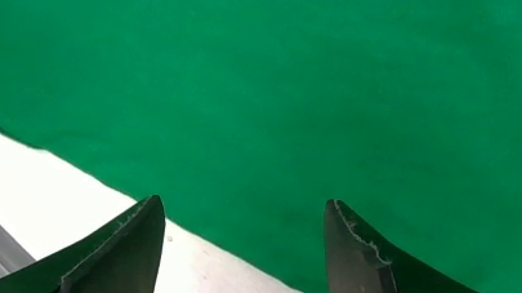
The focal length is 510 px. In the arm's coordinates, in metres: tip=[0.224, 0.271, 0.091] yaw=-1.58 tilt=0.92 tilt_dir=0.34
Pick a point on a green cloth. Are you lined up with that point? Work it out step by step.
Green cloth: pixel (419, 31)
Going straight down, the gripper lands at: (317, 189)
Gap right in the picture ≈ 0.041 m
Gap up in the picture ≈ 0.063 m
Picture right, in the arm's axes = (cos(yaw), sin(yaw)) = (cos(-1.58), sin(-1.58)) = (-0.009, -1.000)
Picture up, in the arm's axes = (-sin(yaw), cos(yaw)) = (1.000, -0.009)
Move = gap right × picture right + gap up × picture up = 0.041 × (-0.009, -1.000) + 0.063 × (1.000, -0.009) = (0.063, -0.042) m
Target = tip + move = (0.224, 0.271) + (0.063, -0.042) = (0.287, 0.229) m
Length of the move = √(0.063² + (-0.042)²) = 0.076 m
Lined up (within 0.02 m)? 0.076 ≥ 0.02, so no
